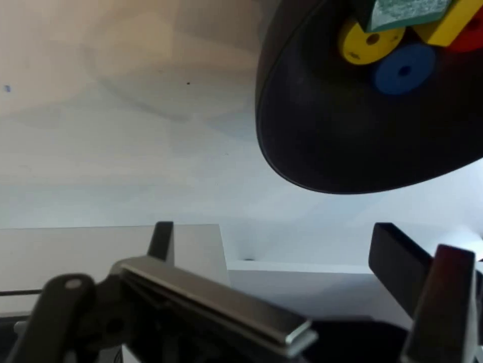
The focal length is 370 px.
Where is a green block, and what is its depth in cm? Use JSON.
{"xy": [380, 14], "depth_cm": 17.1}
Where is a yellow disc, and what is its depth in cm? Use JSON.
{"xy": [365, 47], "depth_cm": 20.5}
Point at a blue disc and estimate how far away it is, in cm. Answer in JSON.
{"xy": [405, 68], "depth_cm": 22.7}
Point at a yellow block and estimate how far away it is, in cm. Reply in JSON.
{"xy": [438, 33], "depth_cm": 18.5}
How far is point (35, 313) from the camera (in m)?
0.10
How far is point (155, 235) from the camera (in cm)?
14.5
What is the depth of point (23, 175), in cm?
29.8
